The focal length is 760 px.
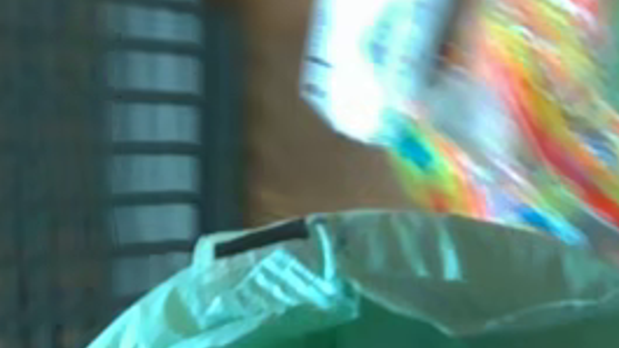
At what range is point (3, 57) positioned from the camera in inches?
18.90

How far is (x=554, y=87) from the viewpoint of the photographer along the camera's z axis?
1.000ft

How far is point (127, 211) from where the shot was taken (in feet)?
1.748

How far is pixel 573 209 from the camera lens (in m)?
0.304

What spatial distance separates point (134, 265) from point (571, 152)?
1.102 feet

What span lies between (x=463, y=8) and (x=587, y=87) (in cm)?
11.0

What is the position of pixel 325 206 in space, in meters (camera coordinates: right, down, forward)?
(0.011, 0.022, 0.493)

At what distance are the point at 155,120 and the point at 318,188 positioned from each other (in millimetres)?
134

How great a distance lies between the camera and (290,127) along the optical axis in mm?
528

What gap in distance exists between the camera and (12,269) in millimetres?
484

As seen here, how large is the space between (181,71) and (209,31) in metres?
0.041

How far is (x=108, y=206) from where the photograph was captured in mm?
524

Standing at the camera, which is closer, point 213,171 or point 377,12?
point 377,12

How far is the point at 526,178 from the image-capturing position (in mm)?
316

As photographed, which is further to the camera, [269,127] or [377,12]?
[269,127]

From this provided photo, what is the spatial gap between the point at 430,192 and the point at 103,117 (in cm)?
24.3

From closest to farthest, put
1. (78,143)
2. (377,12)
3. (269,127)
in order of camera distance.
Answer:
(377,12), (78,143), (269,127)

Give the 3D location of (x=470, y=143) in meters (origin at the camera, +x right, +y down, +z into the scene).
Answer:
(0.073, -0.013, 0.343)

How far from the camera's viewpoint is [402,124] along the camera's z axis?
16.00 inches

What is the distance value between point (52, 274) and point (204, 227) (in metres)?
0.118

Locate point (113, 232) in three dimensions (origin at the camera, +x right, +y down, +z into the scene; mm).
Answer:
(-135, 41, 526)

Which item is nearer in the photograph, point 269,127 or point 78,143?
point 78,143

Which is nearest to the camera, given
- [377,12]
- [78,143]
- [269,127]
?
[377,12]
